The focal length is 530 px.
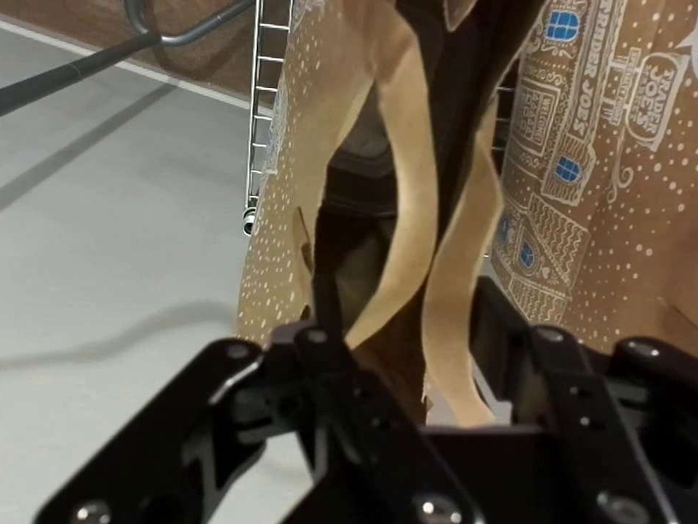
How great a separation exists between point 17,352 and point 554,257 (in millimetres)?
493

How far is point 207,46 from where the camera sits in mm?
1477

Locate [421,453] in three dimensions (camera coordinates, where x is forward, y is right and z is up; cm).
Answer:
(8.1, 1.1, -2.9)

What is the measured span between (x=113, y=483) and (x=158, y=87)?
1.42 m

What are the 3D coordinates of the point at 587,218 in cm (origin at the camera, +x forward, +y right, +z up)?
(43.4, 18.6, 3.4)

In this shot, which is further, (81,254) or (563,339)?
(81,254)

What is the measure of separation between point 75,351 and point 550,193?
0.47 meters

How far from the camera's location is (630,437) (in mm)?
90

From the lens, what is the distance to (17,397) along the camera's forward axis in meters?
0.44

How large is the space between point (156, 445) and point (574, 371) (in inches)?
3.23

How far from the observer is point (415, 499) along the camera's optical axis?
0.07m

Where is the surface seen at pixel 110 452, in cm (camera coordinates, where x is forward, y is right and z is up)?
(8.7, -4.0, -3.2)

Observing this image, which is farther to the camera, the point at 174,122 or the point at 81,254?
the point at 174,122

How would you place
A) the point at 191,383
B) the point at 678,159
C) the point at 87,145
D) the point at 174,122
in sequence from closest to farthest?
1. the point at 191,383
2. the point at 678,159
3. the point at 87,145
4. the point at 174,122

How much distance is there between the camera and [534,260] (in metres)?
0.50

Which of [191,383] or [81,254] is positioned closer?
[191,383]

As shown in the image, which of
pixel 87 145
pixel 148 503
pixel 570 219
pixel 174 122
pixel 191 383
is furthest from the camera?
pixel 174 122

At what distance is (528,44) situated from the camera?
1.667ft

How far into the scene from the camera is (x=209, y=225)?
81.5 cm

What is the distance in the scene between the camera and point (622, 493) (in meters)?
0.07

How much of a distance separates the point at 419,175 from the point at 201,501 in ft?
0.32

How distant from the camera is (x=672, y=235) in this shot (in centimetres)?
34.9
